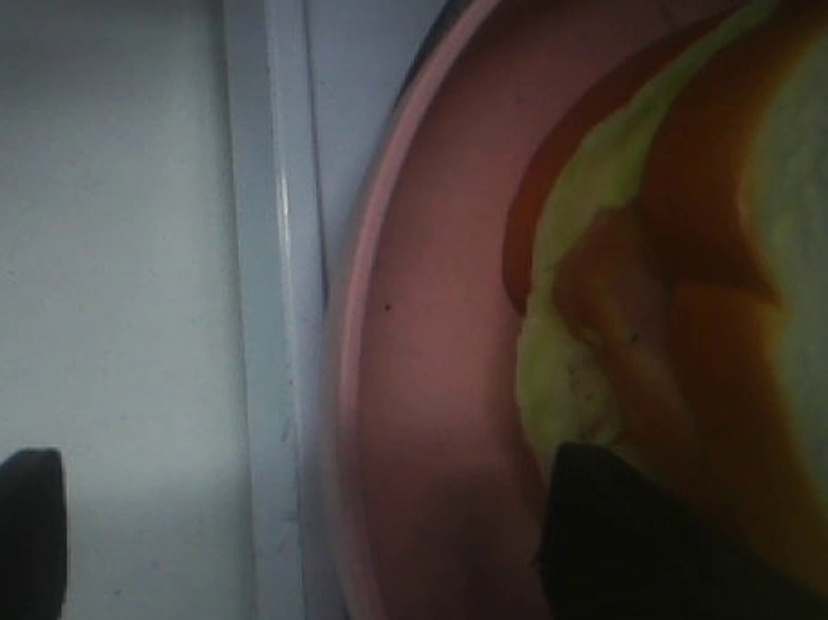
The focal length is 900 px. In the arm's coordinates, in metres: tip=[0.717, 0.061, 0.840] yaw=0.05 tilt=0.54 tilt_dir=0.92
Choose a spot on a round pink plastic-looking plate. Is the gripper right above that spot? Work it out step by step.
Round pink plastic-looking plate: pixel (434, 476)
Where the gripper would land: (149, 425)
Error right in the picture: about 0.042 m
Error up in the picture: about -0.004 m
Picture right, in the arm's axes = (cos(yaw), sin(yaw)) = (cos(0.05), sin(0.05)) = (0.999, 0.050)
Picture up, in the arm's axes = (-sin(yaw), cos(yaw)) = (-0.050, 0.999)
Move = error right * picture right + error up * picture up = 0.042 * (0.999, 0.050) + (-0.004) * (-0.050, 0.999) = (0.042, -0.002) m
Goal = tip + move = (0.717, 0.061) + (0.042, -0.002) = (0.759, 0.059) m
Length of the move = sqrt(0.042^2 + (-0.002)^2) = 0.042 m
Lined up (within 0.02 m)? 0.042 >= 0.02, so no
